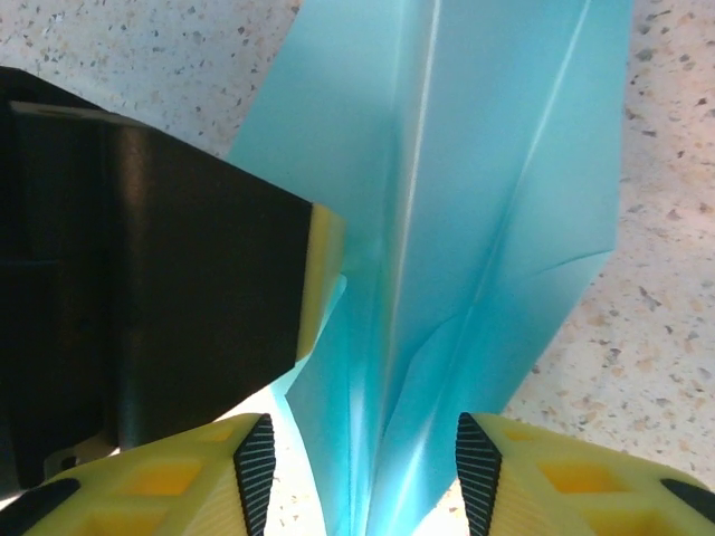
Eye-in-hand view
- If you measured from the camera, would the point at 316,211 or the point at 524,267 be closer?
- the point at 316,211
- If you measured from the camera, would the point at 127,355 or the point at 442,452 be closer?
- the point at 127,355
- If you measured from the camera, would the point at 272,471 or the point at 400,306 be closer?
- the point at 272,471
